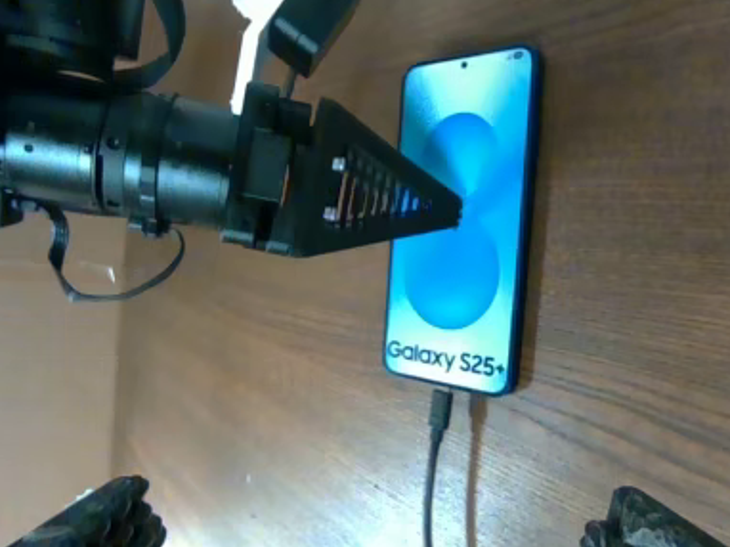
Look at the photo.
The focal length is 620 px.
> what sideways move puts the gripper in line with the phone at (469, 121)? Give it in millimetres.
right: 41
> Distance the end effector must still advance to draw even with the phone? Give it in millimetres. Number only.
232
> Up-down offset from the TCP line to the phone, per the wrist camera? Give it in millimetres.
up: 19
